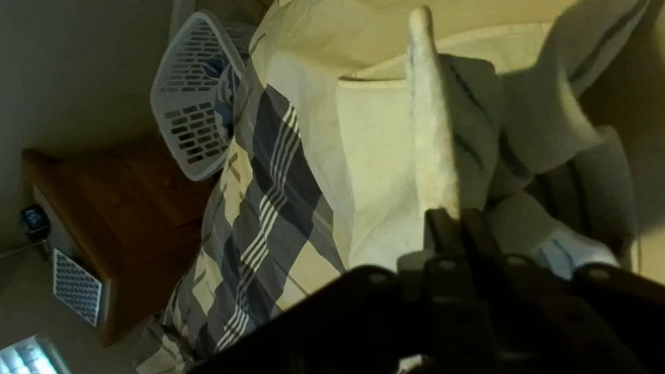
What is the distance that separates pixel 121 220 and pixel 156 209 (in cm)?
12.6

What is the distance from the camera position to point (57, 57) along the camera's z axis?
5.704 feet

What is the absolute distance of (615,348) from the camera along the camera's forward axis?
3.37 inches

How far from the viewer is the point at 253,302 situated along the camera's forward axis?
2.833ft

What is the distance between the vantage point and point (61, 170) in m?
1.858

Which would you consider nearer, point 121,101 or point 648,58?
point 648,58

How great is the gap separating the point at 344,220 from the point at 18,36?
152.8 cm

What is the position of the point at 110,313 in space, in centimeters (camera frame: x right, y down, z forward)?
(-71.7, 41.2, 169.9)

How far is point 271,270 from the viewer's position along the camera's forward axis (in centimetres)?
79.4

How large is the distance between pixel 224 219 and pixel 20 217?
4.805 ft

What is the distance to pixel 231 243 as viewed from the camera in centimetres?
87.4

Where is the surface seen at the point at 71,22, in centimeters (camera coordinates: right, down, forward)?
(-85.3, -53.9, 170.5)

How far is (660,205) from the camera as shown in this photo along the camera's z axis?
0.972ft

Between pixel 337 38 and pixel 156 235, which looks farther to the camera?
pixel 156 235

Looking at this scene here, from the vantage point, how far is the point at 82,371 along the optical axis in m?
1.756

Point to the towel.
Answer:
(429, 134)

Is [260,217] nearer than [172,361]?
Yes

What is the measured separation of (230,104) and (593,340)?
1.725 metres
